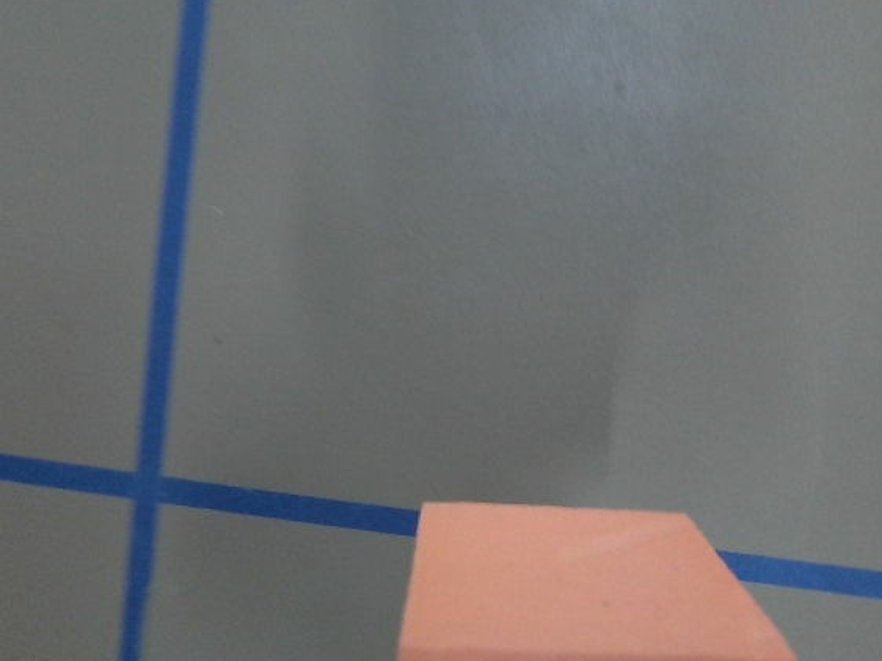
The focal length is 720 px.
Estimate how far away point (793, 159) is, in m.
0.269
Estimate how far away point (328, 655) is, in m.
0.275
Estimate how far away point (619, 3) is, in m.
0.270
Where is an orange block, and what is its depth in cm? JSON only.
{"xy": [542, 606], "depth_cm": 13.0}
